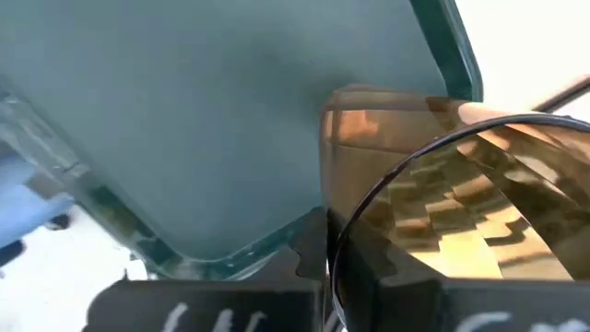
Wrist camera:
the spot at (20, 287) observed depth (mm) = 329
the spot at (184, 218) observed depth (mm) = 302
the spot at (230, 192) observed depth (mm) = 292
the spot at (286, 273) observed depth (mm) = 60
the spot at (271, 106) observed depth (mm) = 261
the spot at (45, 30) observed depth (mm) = 230
